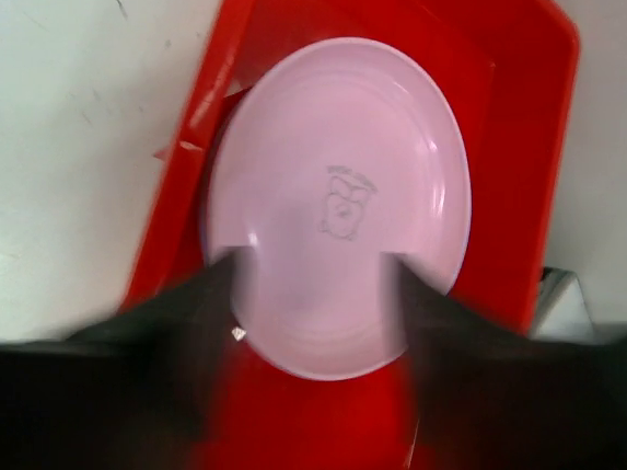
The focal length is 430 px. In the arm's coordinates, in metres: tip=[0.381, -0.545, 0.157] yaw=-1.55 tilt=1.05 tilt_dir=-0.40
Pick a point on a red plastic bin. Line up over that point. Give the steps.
Red plastic bin: at (455, 4)
Going straight down, the gripper lands at: (198, 244)
Error right in the image ≈ 0.199 m
Error up in the image ≈ 0.193 m
Image right, in the arm's axes = (cos(yaw), sin(yaw)) = (cos(-1.55), sin(-1.55)) = (0.021, -1.000)
Image up, in the arm's axes = (-sin(yaw), cos(yaw)) = (1.000, 0.021)
Move = error right × image right + error up × image up = 0.199 × (0.021, -1.000) + 0.193 × (1.000, 0.021) = (0.197, -0.195) m
New position = tip + move = (0.381, -0.545) + (0.197, -0.195) = (0.578, -0.740) m
Distance to move = √(0.197² + (-0.195)²) = 0.277 m
Lined up before moving (within 0.02 m)? 0.277 ≥ 0.02, so no
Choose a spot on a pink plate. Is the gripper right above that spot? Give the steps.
Pink plate: at (341, 171)
Going straight down, the gripper lands at: (198, 244)
Error right in the image ≈ 0.079 m
Error up in the image ≈ 0.045 m
Image right, in the arm's axes = (cos(yaw), sin(yaw)) = (cos(-1.55), sin(-1.55)) = (0.021, -1.000)
Image up, in the arm's axes = (-sin(yaw), cos(yaw)) = (1.000, 0.021)
Move = error right × image right + error up × image up = 0.079 × (0.021, -1.000) + 0.045 × (1.000, 0.021) = (0.047, -0.078) m
New position = tip + move = (0.381, -0.545) + (0.047, -0.078) = (0.428, -0.623) m
Distance to move = √(0.047² + (-0.078)²) = 0.091 m
Lined up (within 0.02 m)? 0.091 ≥ 0.02, so no
